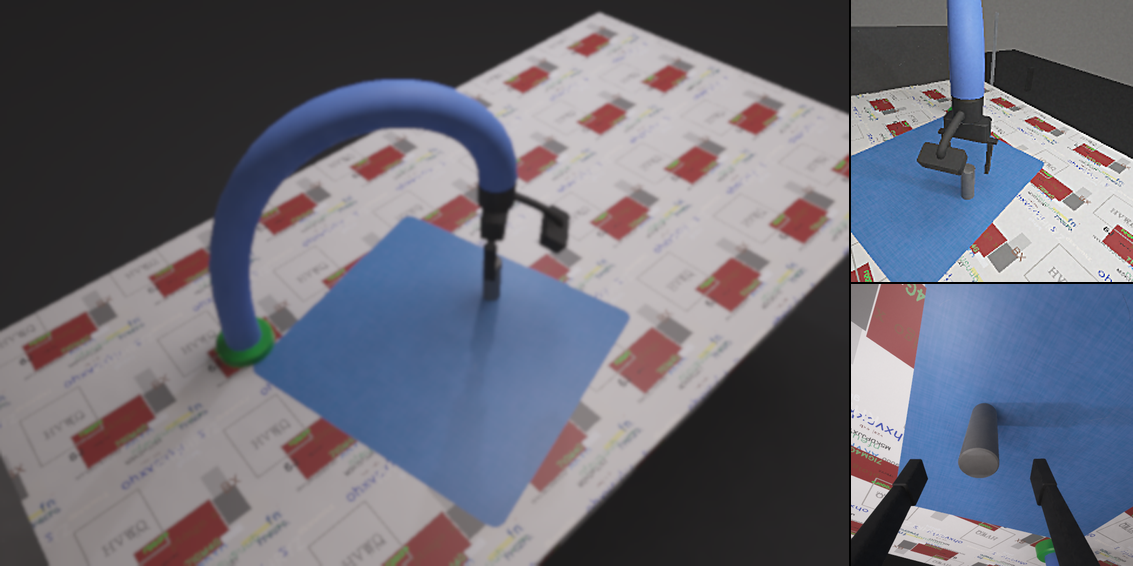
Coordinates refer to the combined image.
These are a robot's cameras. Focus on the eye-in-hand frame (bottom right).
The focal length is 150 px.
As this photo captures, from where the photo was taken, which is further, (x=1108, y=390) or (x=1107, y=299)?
(x=1108, y=390)

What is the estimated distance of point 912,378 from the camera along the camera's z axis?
159 millimetres

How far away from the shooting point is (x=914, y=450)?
210 mm

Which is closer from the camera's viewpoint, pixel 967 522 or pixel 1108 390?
pixel 1108 390

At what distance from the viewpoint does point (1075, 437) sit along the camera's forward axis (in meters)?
0.197

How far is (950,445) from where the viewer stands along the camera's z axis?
0.672ft

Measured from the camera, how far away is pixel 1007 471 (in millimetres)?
231

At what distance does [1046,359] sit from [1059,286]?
55 mm

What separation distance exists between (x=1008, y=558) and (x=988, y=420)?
0.465m

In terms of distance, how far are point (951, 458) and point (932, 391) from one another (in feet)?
0.340

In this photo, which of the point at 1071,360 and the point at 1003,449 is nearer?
the point at 1071,360

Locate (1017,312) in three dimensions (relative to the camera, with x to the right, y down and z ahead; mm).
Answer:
(22, -99, 129)

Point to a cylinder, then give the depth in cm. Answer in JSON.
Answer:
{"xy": [981, 443], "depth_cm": 10.5}

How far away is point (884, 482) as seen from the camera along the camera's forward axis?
246 mm

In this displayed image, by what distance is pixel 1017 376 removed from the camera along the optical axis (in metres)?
0.156

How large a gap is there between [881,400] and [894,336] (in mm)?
75

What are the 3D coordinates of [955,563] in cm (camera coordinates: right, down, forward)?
(-10.5, 40.3, 42.6)

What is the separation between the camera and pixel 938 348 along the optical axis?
0.144 m
